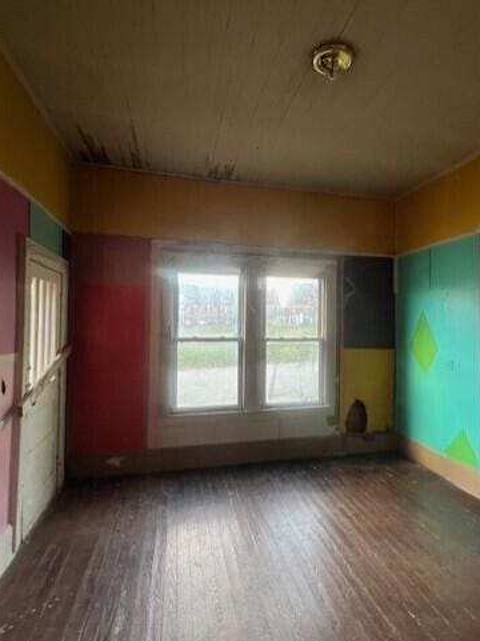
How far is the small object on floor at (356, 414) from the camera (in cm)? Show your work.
Endpoints: (356, 398), (356, 434)
Real size ≈ 39.2 cm
Size in pixels = 434 - 398 = 36 px
Focal length ≈ 420 px
Distance from the camera = focal length * real size / size in pixels = 420 * 39.2 / 36 = 457.3 cm
